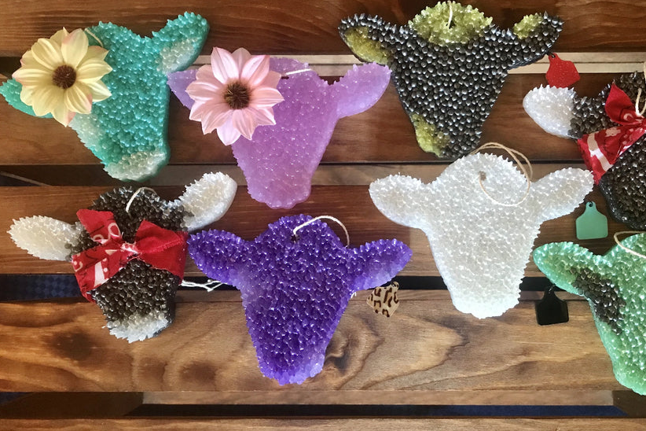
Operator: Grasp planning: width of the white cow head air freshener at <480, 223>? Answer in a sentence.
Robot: It's about 104 millimeters across.
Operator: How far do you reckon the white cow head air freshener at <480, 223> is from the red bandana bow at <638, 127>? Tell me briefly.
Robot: 94 millimeters or so.
